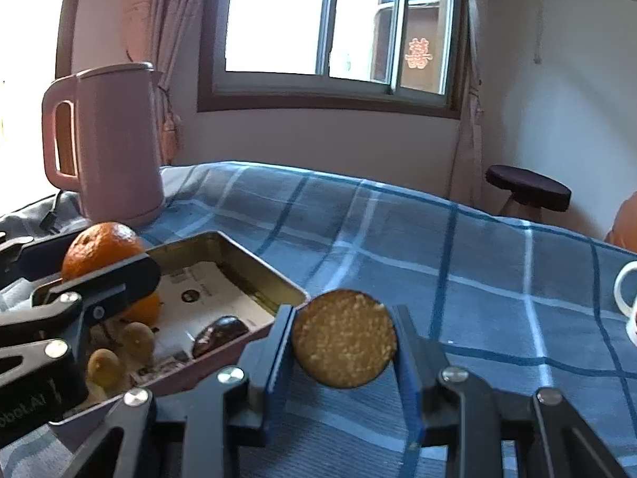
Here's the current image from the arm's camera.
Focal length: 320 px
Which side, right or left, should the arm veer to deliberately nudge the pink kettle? Left.
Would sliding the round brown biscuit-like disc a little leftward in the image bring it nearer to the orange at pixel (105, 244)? Yes.
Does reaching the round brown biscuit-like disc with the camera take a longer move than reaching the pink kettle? No.
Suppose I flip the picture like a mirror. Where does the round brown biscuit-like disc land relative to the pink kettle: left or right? Left.
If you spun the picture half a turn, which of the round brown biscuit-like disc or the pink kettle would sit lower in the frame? The pink kettle.
